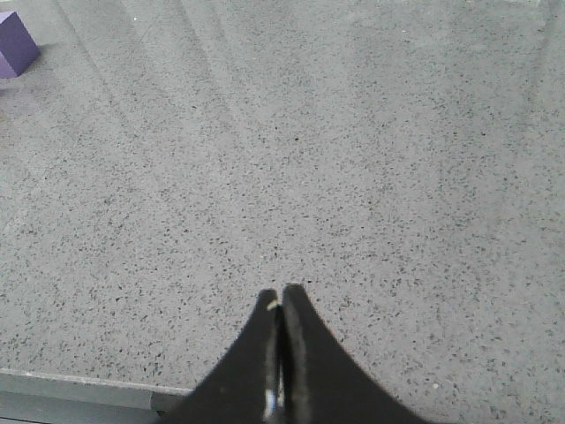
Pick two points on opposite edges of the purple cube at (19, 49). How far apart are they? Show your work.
True size: about 7.1 cm
Opposite edges: (19, 18), (19, 74)
Apparent size = 74 - 18 = 56 px
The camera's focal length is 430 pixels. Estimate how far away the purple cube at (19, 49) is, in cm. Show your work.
Depth = focal length * true size / apparent size = 430 * 7.1 / 56 = 54.5 cm
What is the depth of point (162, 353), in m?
0.264
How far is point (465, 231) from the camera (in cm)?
28.3
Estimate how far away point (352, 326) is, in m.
0.253
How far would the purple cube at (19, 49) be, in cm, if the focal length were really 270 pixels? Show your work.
Depth = focal length * true size / apparent size = 270 * 7.1 / 56 = 34.2 cm
